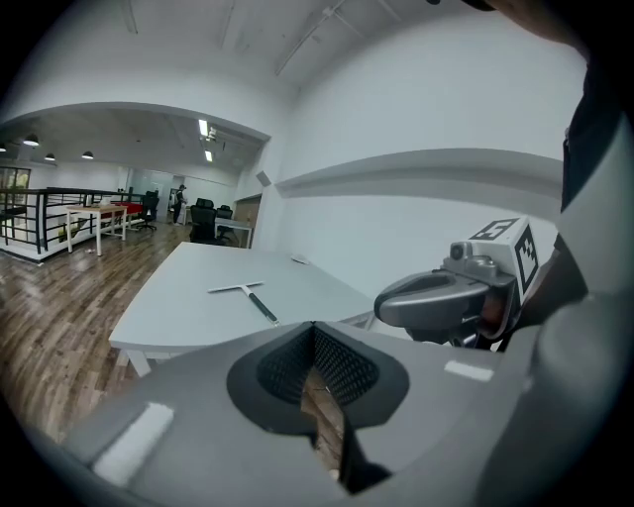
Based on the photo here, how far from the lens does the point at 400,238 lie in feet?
2.23

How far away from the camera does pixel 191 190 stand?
424.3 centimetres

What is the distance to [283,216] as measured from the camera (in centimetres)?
177.3

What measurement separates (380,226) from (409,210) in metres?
0.17

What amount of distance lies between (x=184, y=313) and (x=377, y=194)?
100.3 cm

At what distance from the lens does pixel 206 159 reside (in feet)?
13.90

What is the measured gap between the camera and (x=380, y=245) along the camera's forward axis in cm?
76.4

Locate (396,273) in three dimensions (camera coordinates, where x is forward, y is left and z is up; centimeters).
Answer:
(67.9, -40.3, -11.2)

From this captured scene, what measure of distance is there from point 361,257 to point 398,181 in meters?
0.47

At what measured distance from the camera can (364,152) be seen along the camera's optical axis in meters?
0.70

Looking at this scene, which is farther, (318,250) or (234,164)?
(234,164)

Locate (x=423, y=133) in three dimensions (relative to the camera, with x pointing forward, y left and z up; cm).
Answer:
(44.8, -45.7, 49.8)

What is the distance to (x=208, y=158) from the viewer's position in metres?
4.20

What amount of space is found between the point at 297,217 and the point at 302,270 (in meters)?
0.70

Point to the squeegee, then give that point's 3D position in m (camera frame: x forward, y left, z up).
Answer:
(248, 294), at (0.497, 0.238, -0.156)

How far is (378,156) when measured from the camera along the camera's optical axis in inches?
24.79

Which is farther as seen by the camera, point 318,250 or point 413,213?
point 318,250

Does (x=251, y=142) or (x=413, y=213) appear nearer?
(x=413, y=213)
